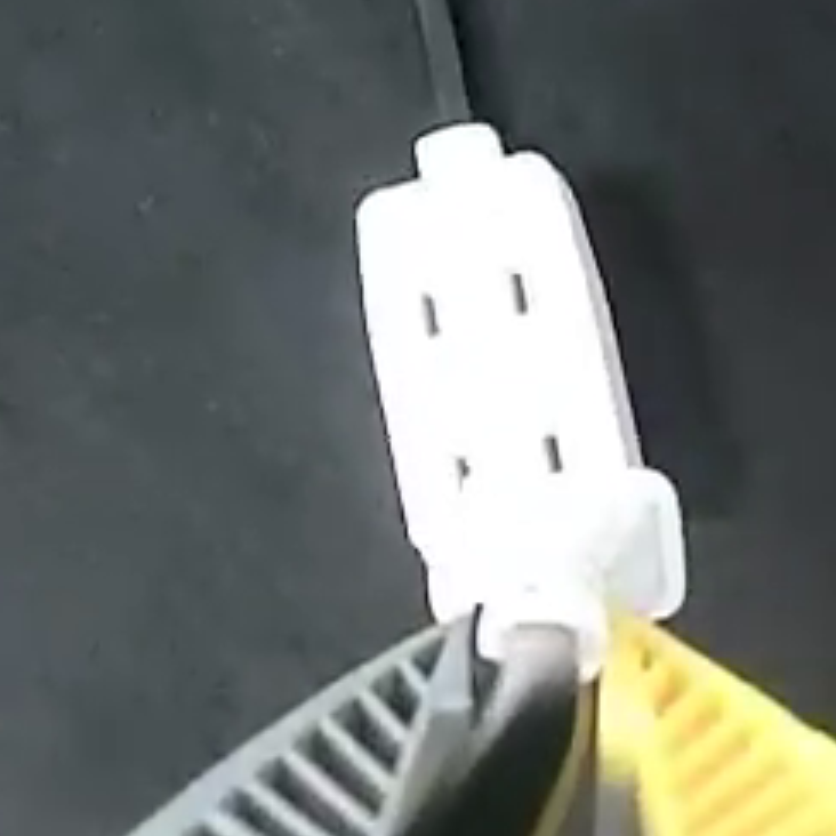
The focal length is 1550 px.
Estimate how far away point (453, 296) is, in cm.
16.5
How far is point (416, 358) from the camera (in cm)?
16.4
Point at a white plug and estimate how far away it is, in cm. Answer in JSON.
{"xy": [539, 522], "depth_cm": 14.5}
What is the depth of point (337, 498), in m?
0.228
